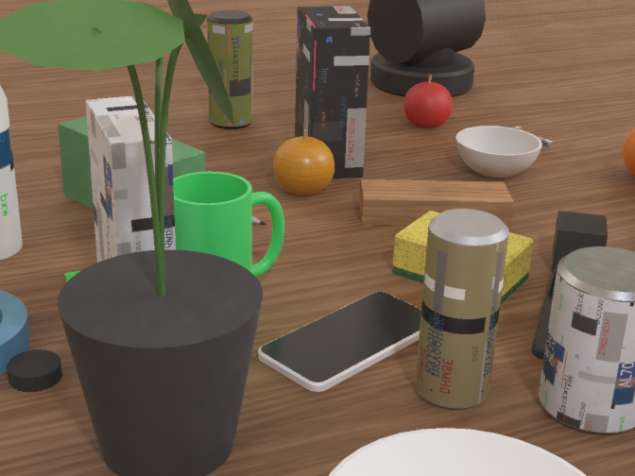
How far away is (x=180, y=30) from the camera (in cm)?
49.9

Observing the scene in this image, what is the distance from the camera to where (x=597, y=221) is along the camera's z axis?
0.900 meters

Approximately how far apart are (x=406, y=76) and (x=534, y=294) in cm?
54.7

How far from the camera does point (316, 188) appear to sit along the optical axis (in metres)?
1.023

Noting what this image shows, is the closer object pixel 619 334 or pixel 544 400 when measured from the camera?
pixel 619 334

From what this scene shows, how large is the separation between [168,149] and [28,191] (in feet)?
1.359

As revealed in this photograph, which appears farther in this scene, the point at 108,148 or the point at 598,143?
the point at 598,143

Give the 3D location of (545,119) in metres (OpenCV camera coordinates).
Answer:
(0.291, -0.151, 1.287)

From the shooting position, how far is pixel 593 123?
1.279 meters

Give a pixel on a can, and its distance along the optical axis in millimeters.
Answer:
(604, 339), 649 millimeters

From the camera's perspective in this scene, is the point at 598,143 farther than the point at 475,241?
Yes

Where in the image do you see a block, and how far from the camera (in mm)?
(428,196), 978 mm

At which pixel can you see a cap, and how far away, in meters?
(34, 370), 0.713 meters

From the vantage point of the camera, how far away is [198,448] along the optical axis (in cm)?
61.5

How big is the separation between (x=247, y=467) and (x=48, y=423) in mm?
142

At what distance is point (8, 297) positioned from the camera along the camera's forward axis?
78.2 centimetres

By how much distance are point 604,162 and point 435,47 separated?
0.302 metres

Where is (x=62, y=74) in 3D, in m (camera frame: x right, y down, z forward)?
(-0.354, -0.228, 1.404)

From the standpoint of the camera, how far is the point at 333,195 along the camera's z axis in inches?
41.07

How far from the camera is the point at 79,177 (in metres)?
0.992
